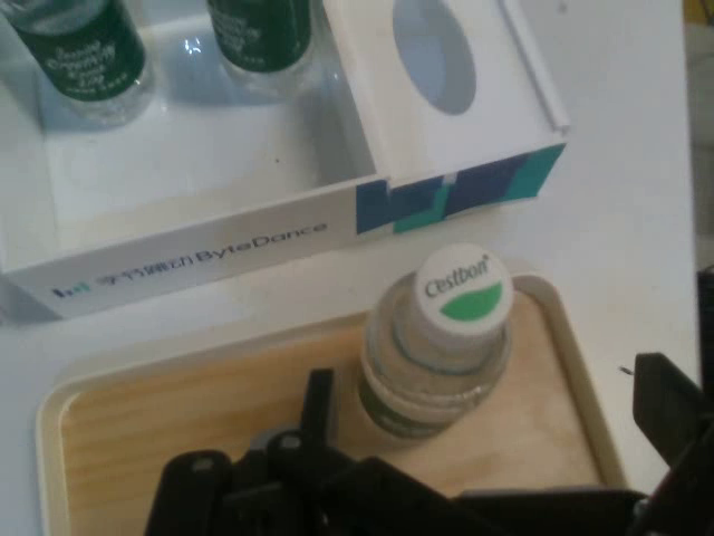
Could you estimate the x, y, z coordinates of the bottle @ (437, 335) relative to the camera? I'd like them in inches, and the axes are x right, y up, z backward.
Answer:
(1.1, -0.9, -9.0)
